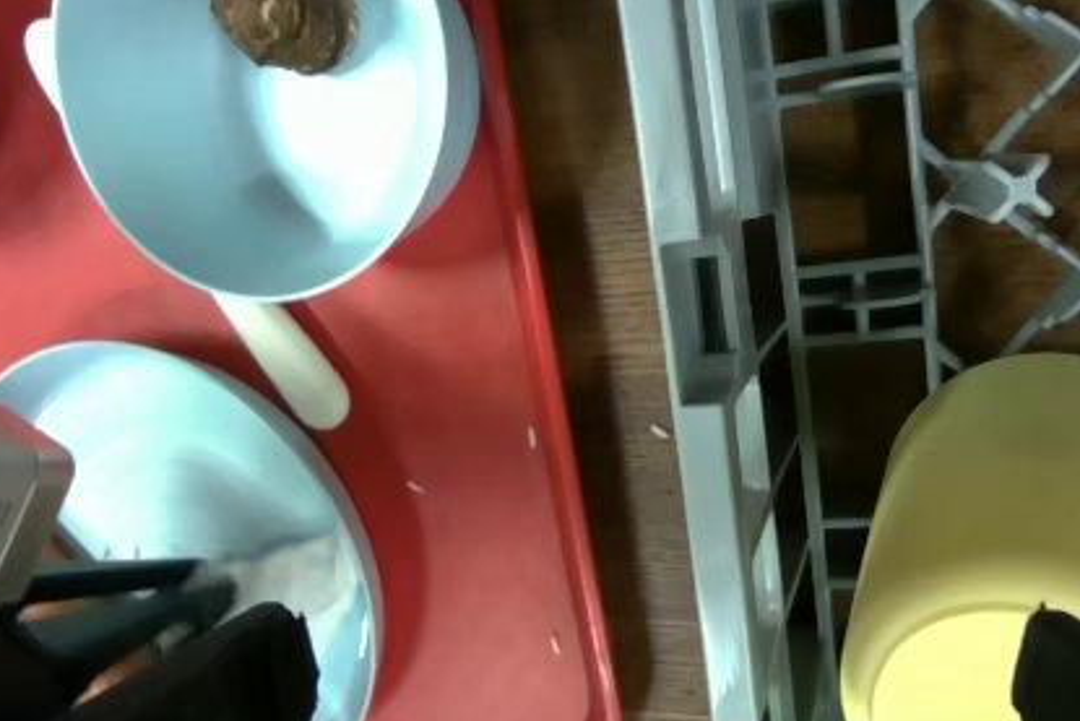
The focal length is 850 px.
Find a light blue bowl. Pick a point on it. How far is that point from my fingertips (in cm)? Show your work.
Where the fingertips would meet: pixel (656, 649), depth ≈ 9.5 cm
Light blue bowl: pixel (264, 170), depth ≈ 26.7 cm
Forward = object depth - fingertip depth = 26.7 - 9.5 = 17.2 cm
Right of the fingertips ≈ -12.5 cm
Down from the fingertips ≈ -8.8 cm
Total distance = sqrt(forward^2 + right^2 + down^2) = sqrt(17.2^2 + (-12.5)^2 + (-8.8)^2) = 23.0 cm
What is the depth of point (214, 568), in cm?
30.1
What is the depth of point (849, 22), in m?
0.213
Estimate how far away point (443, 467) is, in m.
0.281
